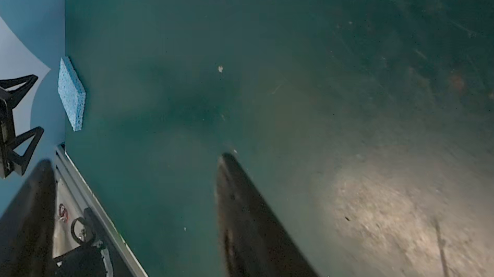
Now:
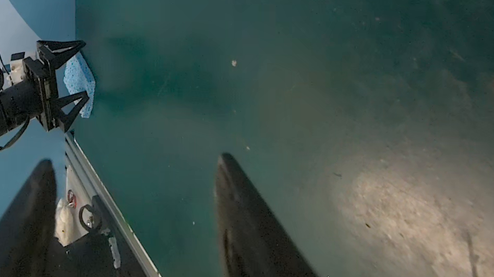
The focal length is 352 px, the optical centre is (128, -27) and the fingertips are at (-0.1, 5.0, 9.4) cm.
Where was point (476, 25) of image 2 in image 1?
[435, 25]
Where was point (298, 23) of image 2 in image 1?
[279, 29]
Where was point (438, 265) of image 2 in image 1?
[411, 251]
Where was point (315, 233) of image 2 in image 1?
[300, 230]
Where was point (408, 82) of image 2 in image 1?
[379, 80]
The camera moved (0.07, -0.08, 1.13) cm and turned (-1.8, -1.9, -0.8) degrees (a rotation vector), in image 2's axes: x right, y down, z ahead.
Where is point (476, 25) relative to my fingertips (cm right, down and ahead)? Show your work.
Same point in image 1: (435, 25)
Lens distortion: small
With the camera's turn undone = (435, 25) rotated by (1.8, 1.9, 0.8) degrees = (454, 20)
Parallax in x = 454 − 476 = -22 px
Pixels from centre = 454 − 128 = 326 px
Depth = (focal length × move right − pixels from centre × move ahead) ÷ parallax = (352 × 0.07 − 326 × 1.13) ÷ (-22) = (24.64 − 368.38) ÷ (-22) = -343.74 ÷ (-22) = 15.6 cm
Right of the camera = (x − centre x) × depth ÷ focal length = (476 − 128) × 15.6 ÷ 352 = 15.4 cm
Down from the camera = (y − centre y) × depth ÷ focal length = (25 − (-27)) × 15.6 ÷ 352 = 2.3 cm
Offset = (right, down, depth) − fingertips = (15.4, 2.3, 15.6) − (-0.1, 5.0, 9.4) = (15.5, -2.7, 6.2) cm
Between the fingers? no
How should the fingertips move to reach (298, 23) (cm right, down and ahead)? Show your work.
Same point in image 1: (279, 29)
Lens distortion: small
With the camera's turn undone = (279, 29) rotated by (1.8, 1.9, 0.8) degrees = (292, 21)
Parallax in x = 292 − 298 = -6 px, too small to triangulate
Estimated depth ≈ 24.2 cm
Right of the camera = (x − centre x) × depth ÷ focal length = (298 − 128) × 24.2 ÷ 352 = 11.7 cm
Down from the camera = (y − centre y) × depth ÷ focal length = (23 − (-27)) × 24.2 ÷ 352 = 3.4 cm
Offset = (right, down, depth) − fingertips = (11.7, 3.4, 24.2) − (-0.1, 5.0, 9.4) = (11.8, -1.6, 14.8) cm
Between the fingers? no
